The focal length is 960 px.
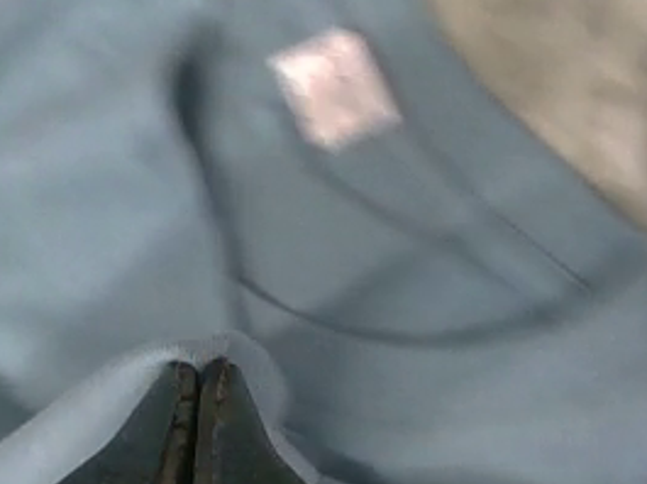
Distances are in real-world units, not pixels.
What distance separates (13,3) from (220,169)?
7.7 centimetres

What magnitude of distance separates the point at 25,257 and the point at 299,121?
0.091m

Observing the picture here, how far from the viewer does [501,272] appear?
24.9 cm

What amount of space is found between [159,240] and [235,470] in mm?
174

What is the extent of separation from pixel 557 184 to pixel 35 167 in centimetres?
14.3

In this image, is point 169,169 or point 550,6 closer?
point 550,6

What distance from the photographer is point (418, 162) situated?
250 mm

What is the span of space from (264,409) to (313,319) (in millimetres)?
29

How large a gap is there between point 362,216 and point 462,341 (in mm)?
41

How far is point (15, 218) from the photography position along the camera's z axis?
274 mm

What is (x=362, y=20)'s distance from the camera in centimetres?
24.9

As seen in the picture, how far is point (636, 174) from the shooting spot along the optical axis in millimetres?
240

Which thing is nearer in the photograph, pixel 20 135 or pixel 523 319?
pixel 523 319

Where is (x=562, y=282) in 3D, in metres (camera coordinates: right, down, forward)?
(0.059, 0.010, 0.246)

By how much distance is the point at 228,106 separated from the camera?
0.259 metres

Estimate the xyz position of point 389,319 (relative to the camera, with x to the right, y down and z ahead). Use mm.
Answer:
(17, 20, 256)

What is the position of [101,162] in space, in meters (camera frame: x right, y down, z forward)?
(-0.063, -0.022, 0.267)

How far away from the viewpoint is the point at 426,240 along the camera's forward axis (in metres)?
0.252

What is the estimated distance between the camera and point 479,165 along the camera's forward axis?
0.811 feet

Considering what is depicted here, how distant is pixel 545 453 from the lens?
0.823ft
